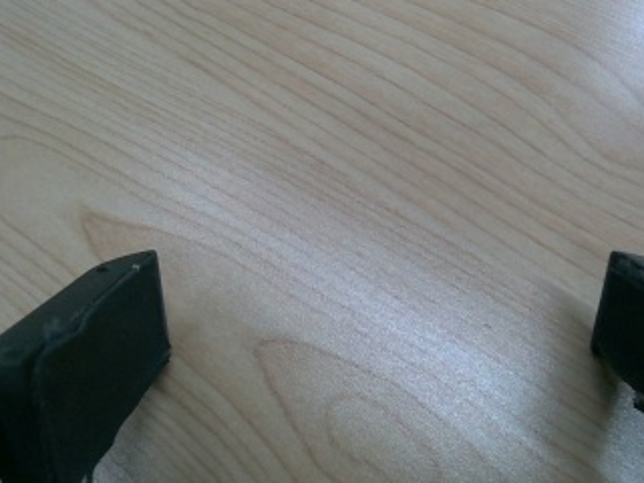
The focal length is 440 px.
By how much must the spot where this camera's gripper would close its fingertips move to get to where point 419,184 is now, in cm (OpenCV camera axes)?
(1.2, -2.1, 0.2)

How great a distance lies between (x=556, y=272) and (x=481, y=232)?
0.064 feet

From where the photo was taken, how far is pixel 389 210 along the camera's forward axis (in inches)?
4.36

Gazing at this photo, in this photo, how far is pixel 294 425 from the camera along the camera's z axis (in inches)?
3.52

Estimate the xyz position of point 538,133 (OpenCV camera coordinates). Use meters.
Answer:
(0.061, -0.030, 0.120)

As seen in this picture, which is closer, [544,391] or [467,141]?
[544,391]

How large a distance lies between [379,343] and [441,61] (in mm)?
90

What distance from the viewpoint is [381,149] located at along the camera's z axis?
0.392ft

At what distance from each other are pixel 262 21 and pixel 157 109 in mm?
47

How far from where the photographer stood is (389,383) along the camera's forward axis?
92mm

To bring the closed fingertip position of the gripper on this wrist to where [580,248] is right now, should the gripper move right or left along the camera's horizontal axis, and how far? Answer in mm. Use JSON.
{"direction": "right", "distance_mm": 50}

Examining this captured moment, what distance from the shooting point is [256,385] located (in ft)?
0.306

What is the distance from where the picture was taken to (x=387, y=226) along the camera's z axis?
0.109m

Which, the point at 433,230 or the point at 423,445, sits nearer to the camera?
the point at 423,445

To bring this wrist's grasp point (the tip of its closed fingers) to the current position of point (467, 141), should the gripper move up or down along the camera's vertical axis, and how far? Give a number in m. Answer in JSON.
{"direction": "up", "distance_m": 0.034}

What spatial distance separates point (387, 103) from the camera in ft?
0.415

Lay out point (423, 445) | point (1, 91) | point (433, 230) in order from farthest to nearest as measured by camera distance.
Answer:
point (1, 91) > point (433, 230) > point (423, 445)

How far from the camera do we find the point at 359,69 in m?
0.133

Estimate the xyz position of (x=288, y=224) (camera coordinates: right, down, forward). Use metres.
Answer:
(-0.008, -0.004, 0.110)

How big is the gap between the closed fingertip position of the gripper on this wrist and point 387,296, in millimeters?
13

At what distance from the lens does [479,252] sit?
105 mm

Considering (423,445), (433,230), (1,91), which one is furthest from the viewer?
(1,91)

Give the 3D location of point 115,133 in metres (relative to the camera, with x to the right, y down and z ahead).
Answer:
(-0.058, -0.030, 0.125)

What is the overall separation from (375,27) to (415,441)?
12.3 centimetres

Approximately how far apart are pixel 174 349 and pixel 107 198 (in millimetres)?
46

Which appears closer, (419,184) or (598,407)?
(598,407)

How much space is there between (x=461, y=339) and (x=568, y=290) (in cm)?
2.9
